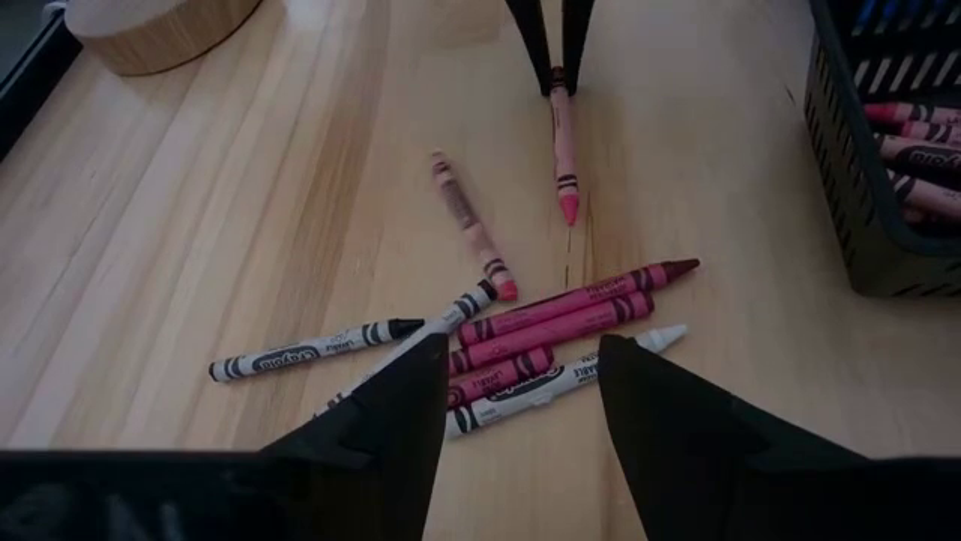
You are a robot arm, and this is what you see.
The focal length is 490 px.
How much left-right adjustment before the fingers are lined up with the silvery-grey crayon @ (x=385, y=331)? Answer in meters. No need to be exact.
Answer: Left: 0.05 meters.
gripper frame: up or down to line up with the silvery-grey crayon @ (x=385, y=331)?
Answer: Down.
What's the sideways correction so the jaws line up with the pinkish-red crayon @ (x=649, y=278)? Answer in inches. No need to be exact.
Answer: Right: 2 inches.
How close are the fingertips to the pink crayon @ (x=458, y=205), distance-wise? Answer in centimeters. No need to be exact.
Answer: 12 centimeters.
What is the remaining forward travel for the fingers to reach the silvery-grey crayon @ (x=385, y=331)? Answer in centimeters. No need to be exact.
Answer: 7 centimeters.
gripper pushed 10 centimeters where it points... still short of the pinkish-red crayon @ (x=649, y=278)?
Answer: Nope.
